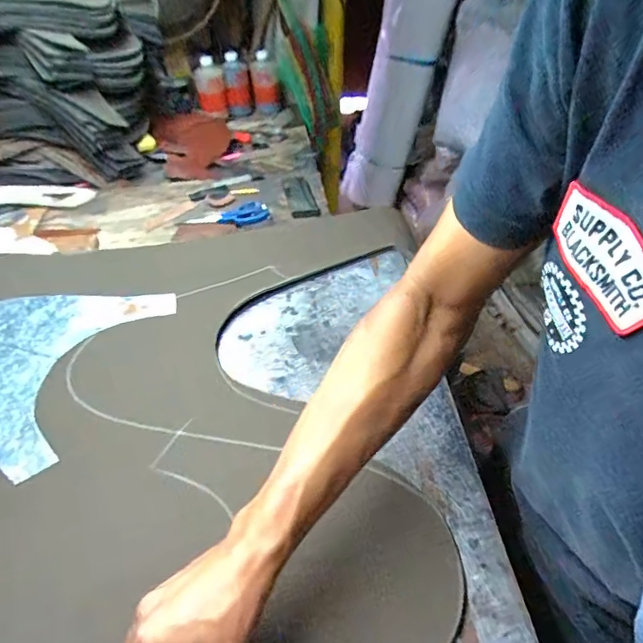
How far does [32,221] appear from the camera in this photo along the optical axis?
92.3cm

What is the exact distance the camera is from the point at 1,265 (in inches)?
28.95

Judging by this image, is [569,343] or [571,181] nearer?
[571,181]

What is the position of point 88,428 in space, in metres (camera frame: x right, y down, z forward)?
(-0.262, 0.121, 0.521)

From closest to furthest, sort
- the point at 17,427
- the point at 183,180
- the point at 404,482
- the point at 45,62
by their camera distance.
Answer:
1. the point at 404,482
2. the point at 17,427
3. the point at 45,62
4. the point at 183,180

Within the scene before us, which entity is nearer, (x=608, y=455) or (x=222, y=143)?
(x=608, y=455)

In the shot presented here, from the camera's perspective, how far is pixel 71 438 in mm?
517

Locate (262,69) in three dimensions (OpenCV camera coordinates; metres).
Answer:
(-0.158, -0.681, 1.246)

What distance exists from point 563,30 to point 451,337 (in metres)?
0.21

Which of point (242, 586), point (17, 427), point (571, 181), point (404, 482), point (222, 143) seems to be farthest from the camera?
point (222, 143)

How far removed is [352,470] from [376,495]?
0.13m

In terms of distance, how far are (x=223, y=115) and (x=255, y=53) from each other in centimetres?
17.8

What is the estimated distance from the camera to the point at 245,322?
2.098 ft

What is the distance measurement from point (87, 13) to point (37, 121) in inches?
8.95

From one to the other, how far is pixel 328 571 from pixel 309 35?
1.32 meters

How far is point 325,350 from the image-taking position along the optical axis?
0.60 meters

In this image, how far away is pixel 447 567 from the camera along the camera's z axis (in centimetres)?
41.0

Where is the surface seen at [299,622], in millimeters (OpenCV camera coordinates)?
(-18, 252, 387)

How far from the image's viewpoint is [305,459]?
0.34m

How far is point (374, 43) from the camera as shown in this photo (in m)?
2.28

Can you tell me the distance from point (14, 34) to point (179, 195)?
1.233 ft

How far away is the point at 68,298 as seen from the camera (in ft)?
2.22

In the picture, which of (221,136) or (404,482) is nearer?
(404,482)
